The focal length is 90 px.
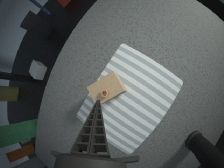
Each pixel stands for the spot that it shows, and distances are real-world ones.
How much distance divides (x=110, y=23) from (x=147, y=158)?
2.025ft

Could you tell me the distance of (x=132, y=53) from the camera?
330 mm

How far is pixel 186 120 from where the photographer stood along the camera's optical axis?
0.26 m

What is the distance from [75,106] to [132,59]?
301mm

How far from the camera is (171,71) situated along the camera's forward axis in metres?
0.29

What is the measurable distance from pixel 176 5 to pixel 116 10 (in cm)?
34.6

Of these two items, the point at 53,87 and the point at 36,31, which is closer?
the point at 53,87

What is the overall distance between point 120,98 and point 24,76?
88.27 inches

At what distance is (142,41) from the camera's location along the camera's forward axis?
325mm

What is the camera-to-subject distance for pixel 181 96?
0.28 metres

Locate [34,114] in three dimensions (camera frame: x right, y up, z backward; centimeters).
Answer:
(-187.9, -75.1, -160.7)

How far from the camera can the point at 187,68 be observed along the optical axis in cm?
27.6

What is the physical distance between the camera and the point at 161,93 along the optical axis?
0.30 m

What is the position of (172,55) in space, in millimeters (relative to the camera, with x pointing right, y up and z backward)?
(233, 111, -294)

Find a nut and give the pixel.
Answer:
[103,94]

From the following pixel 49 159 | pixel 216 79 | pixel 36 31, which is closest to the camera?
pixel 216 79

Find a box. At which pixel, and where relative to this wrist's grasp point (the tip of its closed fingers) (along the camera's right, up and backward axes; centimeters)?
(107, 84), offset (1.2, 2.9, -8.5)

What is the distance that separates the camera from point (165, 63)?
0.30 meters

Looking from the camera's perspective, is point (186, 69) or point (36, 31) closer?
point (186, 69)
